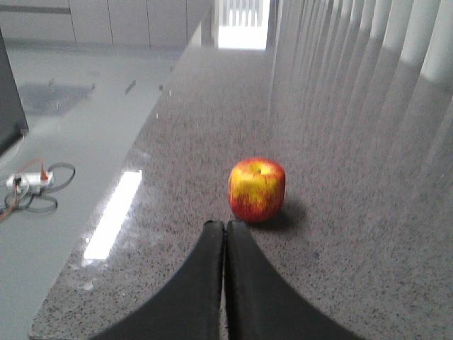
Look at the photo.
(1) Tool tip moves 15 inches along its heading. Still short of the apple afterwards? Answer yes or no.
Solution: No
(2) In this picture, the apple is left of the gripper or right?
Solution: right
